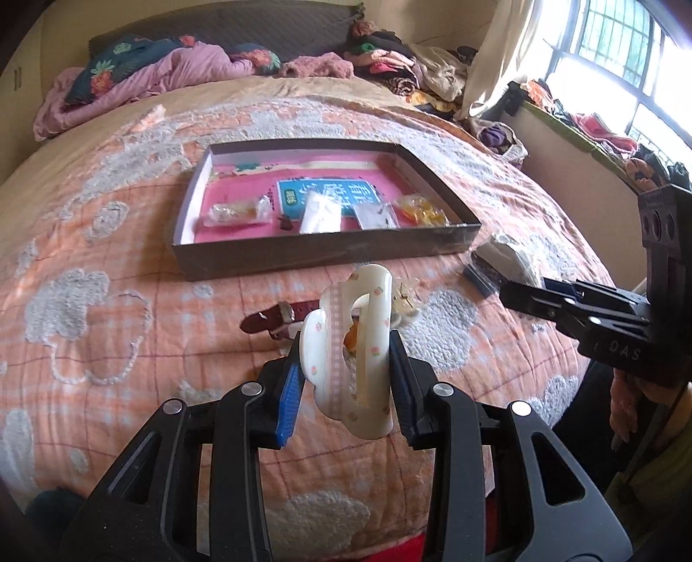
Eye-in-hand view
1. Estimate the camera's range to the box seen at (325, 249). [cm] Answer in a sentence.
Its depth is about 22.2cm.
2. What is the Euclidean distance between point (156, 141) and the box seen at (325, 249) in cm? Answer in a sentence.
My estimate is 48.5cm.
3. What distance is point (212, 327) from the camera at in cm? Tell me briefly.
Roughly 18.1cm from the viewpoint.
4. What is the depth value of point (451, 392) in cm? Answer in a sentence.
It's about 7.4cm away.
